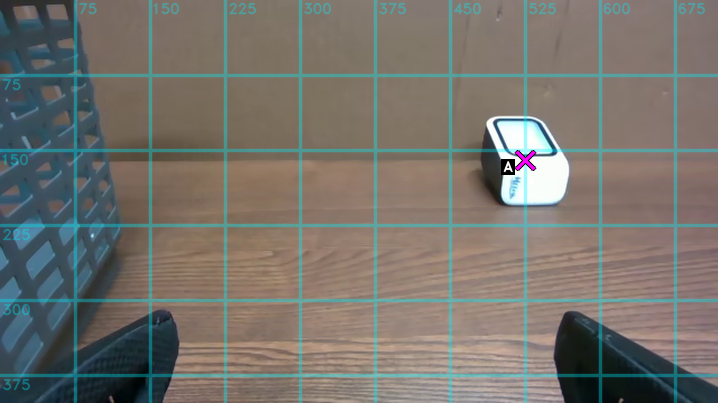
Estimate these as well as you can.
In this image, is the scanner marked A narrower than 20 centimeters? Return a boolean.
True
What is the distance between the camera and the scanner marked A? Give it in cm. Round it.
About 47 centimeters.
